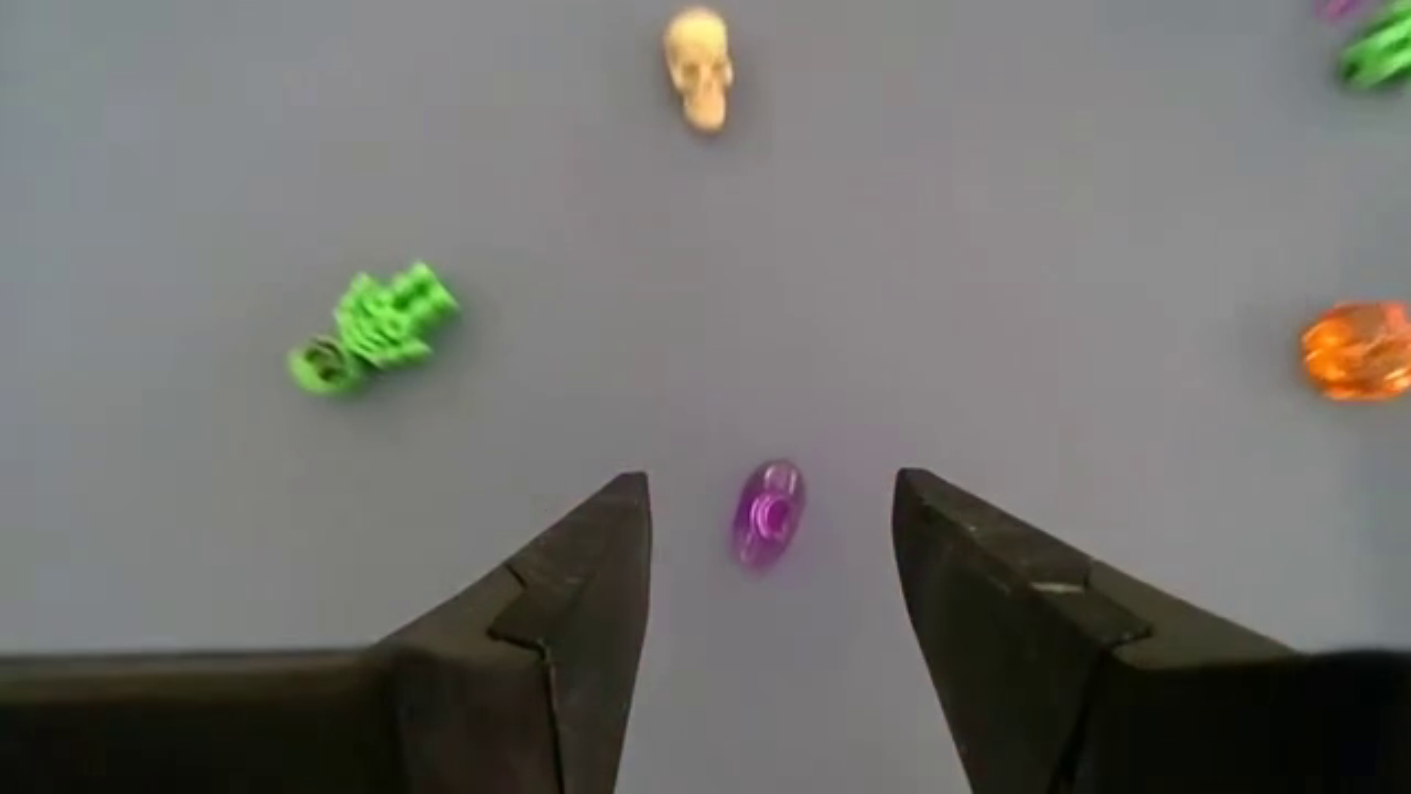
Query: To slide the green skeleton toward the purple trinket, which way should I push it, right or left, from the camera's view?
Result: right
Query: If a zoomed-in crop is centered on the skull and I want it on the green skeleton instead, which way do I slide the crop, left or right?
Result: left
